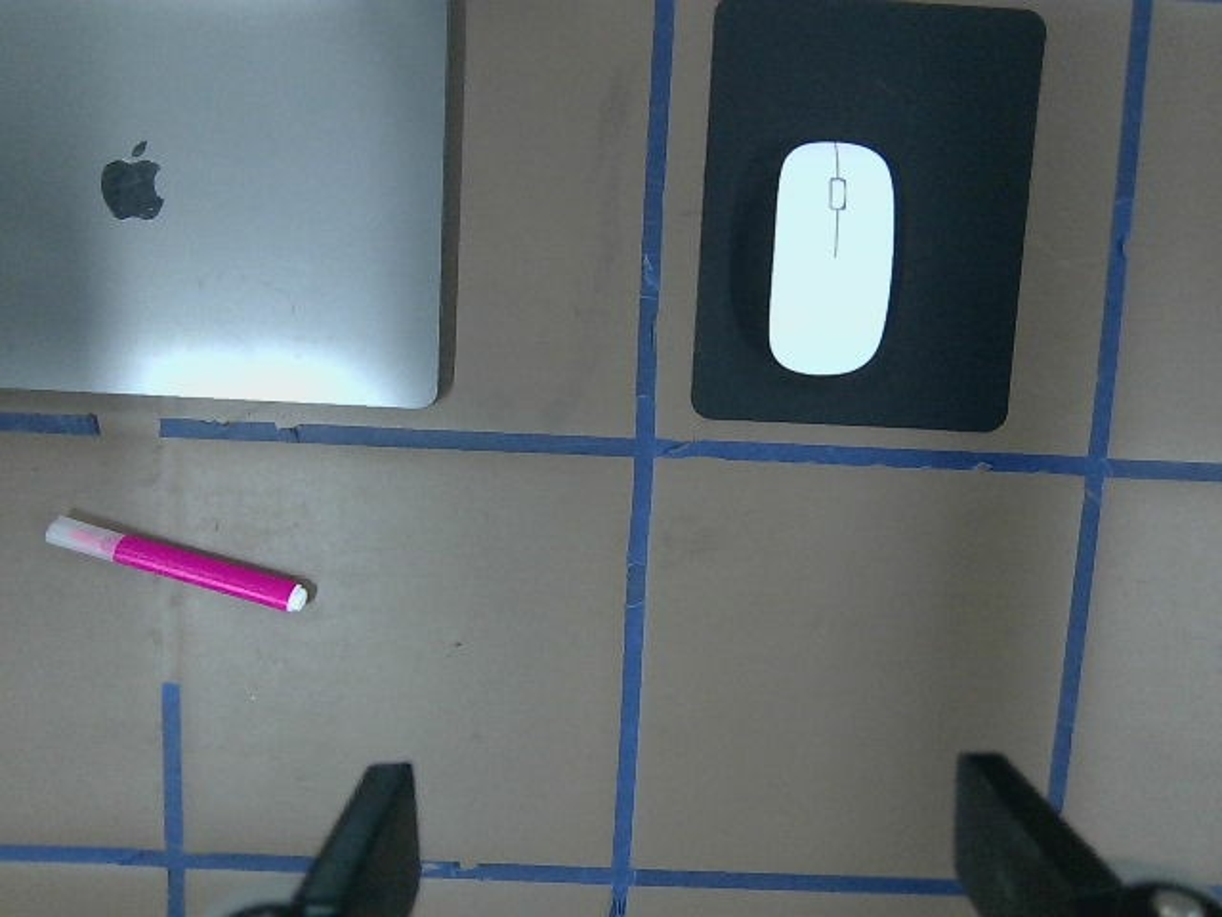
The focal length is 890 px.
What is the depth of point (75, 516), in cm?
46.4
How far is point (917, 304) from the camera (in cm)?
45.5
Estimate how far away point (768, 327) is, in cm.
45.5
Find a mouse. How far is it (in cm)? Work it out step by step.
Pixel: (833, 239)
Endpoints: (825, 374), (840, 142)
Apparent size = sqrt((840 - 825)^2 + (374 - 142)^2) = 232 px
True size ≈ 11.2 cm
Depth = focal length * true size / apparent size = 890 * 11.2 / 232 = 43.0 cm
